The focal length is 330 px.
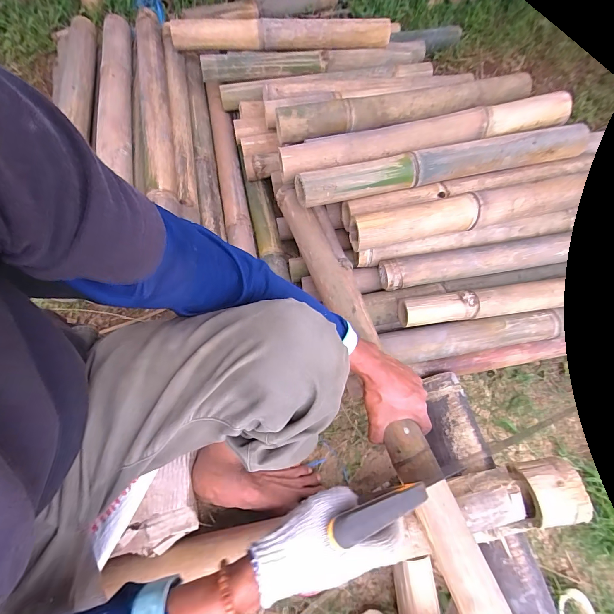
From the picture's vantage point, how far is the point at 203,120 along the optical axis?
0.942 meters

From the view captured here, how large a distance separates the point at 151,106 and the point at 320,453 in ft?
2.861

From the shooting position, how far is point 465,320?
2.120 feet

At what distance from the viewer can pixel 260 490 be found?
1.860 feet

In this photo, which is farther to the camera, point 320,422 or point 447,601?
point 447,601

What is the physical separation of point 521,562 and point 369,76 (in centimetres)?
110.4

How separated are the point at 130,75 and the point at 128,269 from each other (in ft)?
3.162

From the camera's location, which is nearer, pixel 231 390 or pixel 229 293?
pixel 231 390

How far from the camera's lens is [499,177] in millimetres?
675

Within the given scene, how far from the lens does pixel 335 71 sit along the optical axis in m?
0.891

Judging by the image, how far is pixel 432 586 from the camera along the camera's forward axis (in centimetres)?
52.0

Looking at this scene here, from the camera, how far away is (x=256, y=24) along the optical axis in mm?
865

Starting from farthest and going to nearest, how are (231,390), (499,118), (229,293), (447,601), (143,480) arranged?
(499,118) > (447,601) > (143,480) > (229,293) > (231,390)

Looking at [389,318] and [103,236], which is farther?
[389,318]

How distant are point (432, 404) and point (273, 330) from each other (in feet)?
1.525

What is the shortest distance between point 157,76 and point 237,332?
2.866 feet

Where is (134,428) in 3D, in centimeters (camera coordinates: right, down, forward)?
(-18.7, 13.1, 35.4)

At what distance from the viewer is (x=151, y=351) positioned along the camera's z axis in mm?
327

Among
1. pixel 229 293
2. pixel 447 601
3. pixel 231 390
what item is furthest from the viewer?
pixel 447 601

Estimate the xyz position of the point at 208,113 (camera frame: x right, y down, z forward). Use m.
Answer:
(-0.285, -0.559, 0.944)

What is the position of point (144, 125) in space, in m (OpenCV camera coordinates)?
(-0.370, -0.412, 0.744)

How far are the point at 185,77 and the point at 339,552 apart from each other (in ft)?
3.716

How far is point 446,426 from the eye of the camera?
1.956 feet
